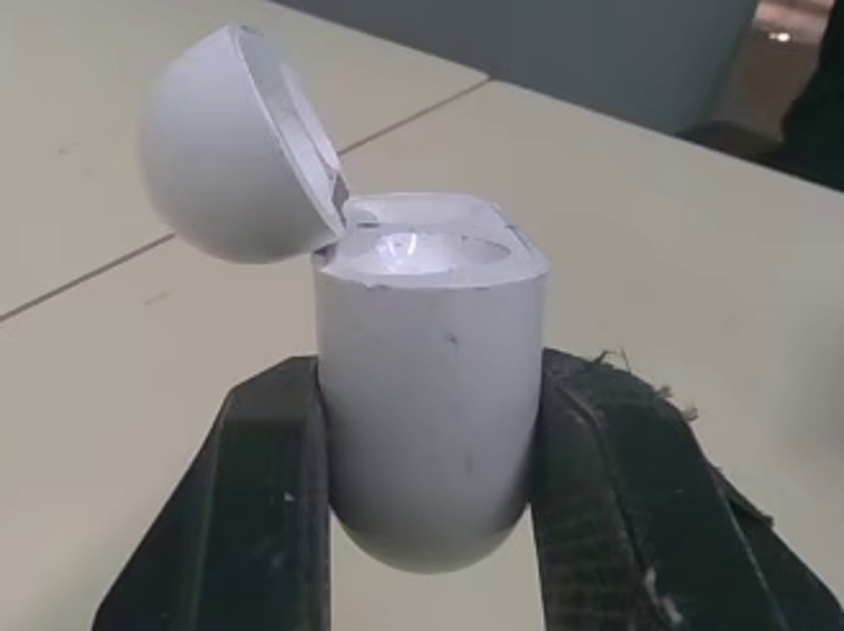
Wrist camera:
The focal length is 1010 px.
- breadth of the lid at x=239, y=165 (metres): 0.017
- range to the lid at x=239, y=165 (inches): 3.5
